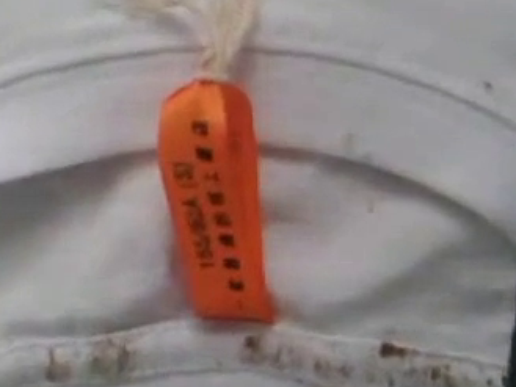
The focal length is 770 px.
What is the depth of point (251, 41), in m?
0.14
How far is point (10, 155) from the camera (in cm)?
14.6
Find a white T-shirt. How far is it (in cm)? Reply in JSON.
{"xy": [482, 60], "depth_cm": 14.5}
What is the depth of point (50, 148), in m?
0.15
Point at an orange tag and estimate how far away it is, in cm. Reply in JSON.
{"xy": [206, 124], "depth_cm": 13.0}
